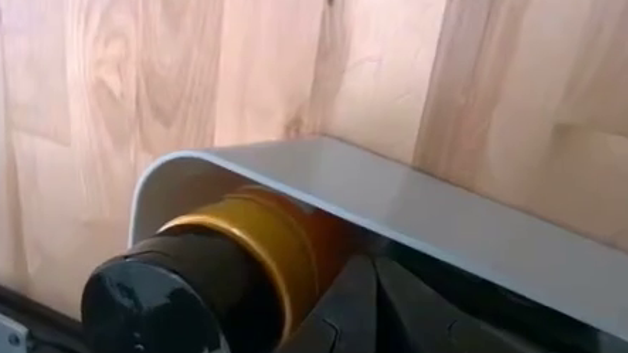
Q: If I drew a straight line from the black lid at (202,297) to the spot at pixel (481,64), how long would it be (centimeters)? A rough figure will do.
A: 13
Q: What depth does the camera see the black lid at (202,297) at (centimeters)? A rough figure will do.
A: 11
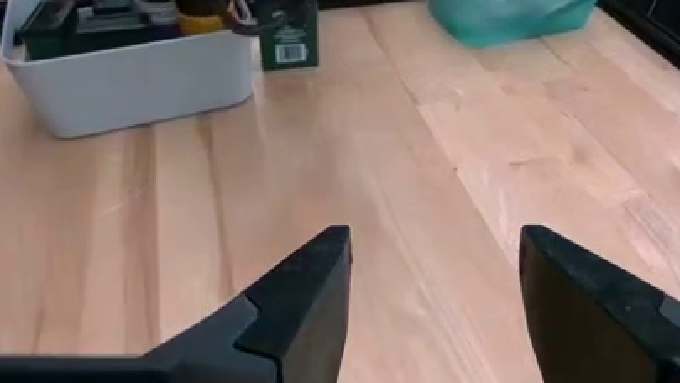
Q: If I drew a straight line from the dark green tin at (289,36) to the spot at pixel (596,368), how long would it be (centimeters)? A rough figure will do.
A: 49
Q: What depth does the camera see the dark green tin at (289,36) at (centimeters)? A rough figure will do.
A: 53
